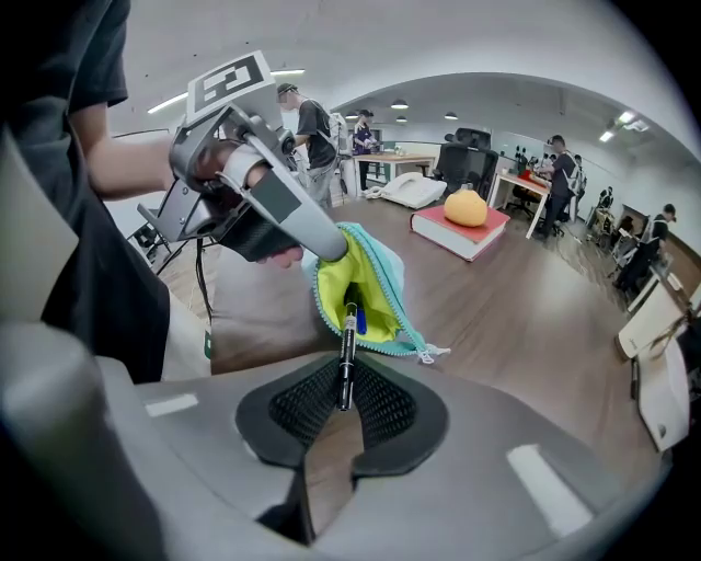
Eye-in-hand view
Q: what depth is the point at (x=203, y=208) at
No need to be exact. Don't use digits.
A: Ten centimetres.
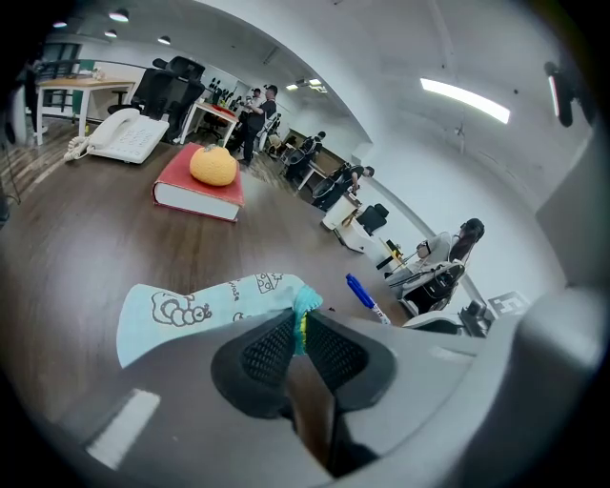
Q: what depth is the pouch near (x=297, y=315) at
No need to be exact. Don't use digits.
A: Ten centimetres.
